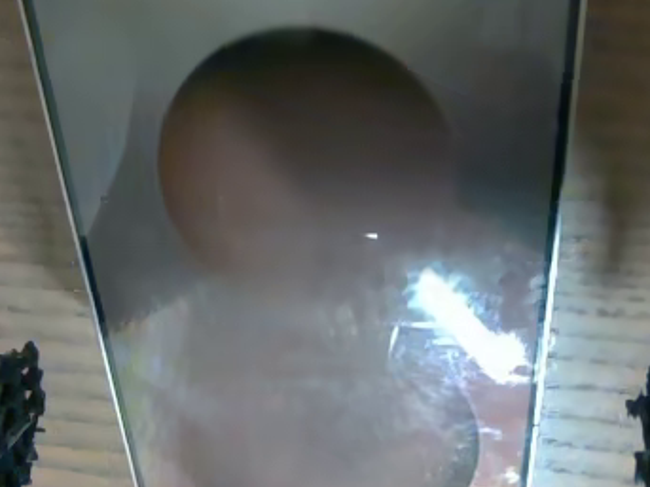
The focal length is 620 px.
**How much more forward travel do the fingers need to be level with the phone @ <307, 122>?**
about 16 mm

